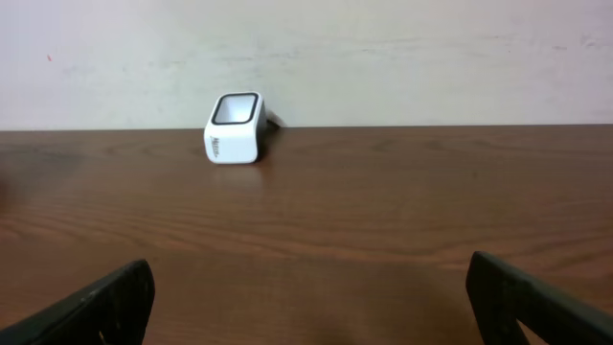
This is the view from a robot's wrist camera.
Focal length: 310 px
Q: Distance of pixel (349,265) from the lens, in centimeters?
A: 30.3 centimeters
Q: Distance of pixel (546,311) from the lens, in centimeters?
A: 6.5 centimeters
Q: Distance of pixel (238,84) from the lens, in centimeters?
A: 58.9 centimeters
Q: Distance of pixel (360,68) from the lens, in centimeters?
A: 53.2 centimeters
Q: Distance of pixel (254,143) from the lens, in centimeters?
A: 47.8 centimeters
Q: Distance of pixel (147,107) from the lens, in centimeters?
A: 65.1 centimeters
